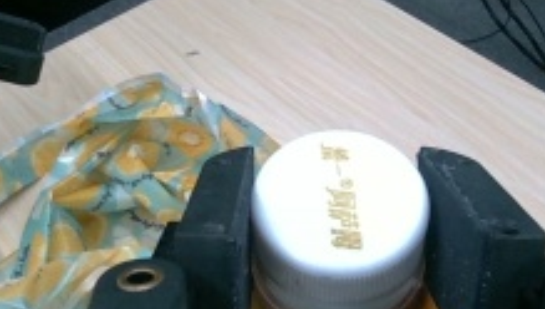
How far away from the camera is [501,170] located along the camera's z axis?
0.471 meters

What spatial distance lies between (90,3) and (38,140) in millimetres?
1079

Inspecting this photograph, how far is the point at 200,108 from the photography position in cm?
39.7

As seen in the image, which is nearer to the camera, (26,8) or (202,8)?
(202,8)

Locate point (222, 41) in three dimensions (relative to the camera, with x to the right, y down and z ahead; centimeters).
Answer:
(-5.3, -12.2, 58.8)

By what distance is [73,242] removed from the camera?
379 mm

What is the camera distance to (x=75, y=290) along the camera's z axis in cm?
31.9

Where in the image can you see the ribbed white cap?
(337,203)

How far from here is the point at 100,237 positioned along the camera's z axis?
0.431m

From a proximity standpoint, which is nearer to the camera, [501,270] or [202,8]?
[501,270]

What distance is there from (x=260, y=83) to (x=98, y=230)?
21.6 cm

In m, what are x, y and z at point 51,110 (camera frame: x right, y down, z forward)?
(-0.214, -0.042, 0.531)

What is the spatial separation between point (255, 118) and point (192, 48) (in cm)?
12.2

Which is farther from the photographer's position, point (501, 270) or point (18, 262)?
point (18, 262)

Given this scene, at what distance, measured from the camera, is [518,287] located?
70 mm

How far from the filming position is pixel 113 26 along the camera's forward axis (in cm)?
60.8

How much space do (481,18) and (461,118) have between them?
1.204m

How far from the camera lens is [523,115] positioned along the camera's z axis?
1.677 feet
